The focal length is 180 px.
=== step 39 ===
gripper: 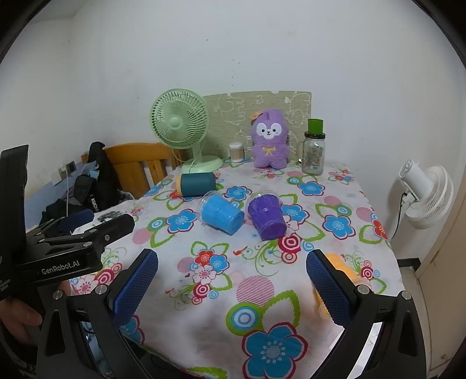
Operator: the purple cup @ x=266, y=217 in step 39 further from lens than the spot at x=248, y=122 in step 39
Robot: No.
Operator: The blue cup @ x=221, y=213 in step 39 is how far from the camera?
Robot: Roughly 13.9 in.
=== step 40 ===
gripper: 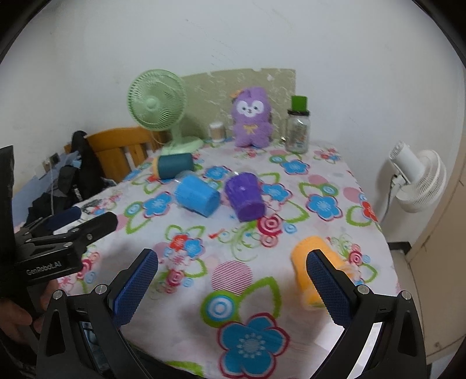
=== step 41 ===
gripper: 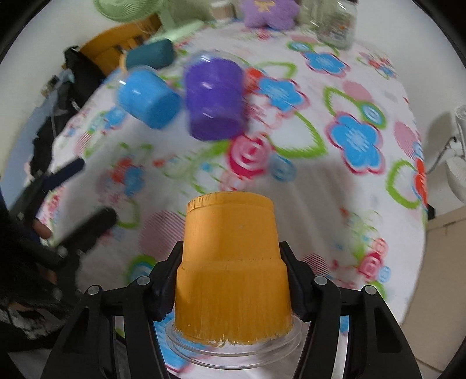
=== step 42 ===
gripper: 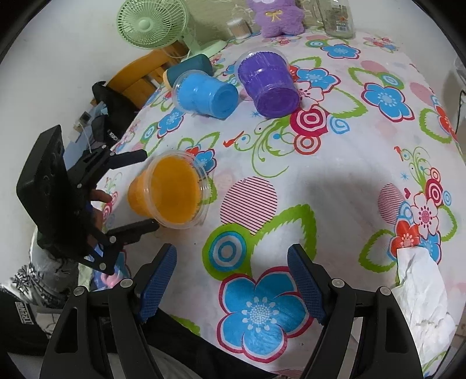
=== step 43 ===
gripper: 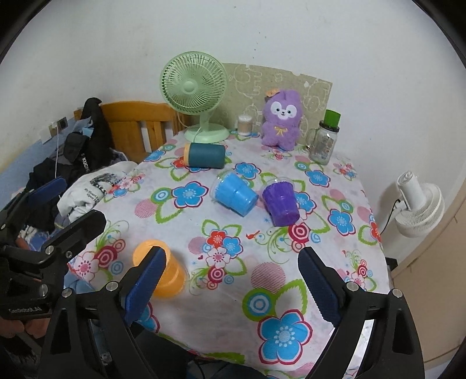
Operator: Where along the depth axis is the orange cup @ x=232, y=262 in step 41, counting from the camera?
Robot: Roughly 2.9 in.
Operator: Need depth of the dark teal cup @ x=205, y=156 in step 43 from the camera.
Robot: Roughly 18.3 in.
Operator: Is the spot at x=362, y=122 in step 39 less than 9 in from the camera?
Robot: No.
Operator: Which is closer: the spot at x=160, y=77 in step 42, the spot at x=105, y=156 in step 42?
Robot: The spot at x=105, y=156 in step 42.
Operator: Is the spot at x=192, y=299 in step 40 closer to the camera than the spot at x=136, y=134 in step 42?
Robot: Yes.
